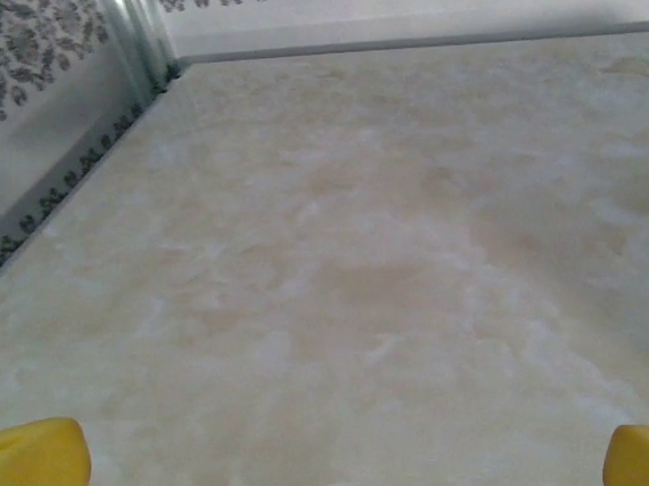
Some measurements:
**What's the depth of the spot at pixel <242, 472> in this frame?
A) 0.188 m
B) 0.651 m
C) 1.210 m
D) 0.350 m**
A) 0.188 m

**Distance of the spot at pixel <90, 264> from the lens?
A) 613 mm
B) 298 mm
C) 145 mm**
B) 298 mm

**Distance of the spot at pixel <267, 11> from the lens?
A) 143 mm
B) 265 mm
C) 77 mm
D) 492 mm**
D) 492 mm

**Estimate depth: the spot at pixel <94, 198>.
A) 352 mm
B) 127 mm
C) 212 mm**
A) 352 mm

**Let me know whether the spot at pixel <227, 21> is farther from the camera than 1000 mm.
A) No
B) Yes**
A) No

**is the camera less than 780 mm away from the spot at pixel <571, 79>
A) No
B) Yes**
B) Yes

